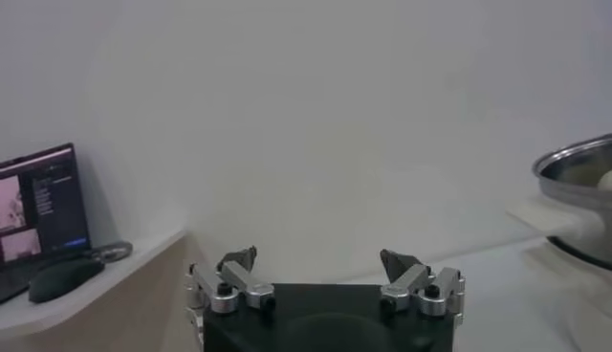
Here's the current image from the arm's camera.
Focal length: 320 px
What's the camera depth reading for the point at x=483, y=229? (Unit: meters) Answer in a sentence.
Relative to the camera, the point at x=483, y=229 sits at a depth of 0.632 m.
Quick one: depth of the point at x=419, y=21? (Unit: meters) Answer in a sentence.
The estimated depth of the point at x=419, y=21 from the camera is 0.582 m.
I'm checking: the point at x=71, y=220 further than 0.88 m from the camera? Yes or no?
no
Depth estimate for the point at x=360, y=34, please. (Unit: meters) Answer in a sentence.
From where the picture was taken, the point at x=360, y=34 is about 0.597 m away.
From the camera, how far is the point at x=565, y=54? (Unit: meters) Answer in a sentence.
The camera is separated from the point at x=565, y=54 by 0.562 m.
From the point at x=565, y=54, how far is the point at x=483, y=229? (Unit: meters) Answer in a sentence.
Taking depth into account, the point at x=565, y=54 and the point at x=483, y=229 are 0.350 m apart.
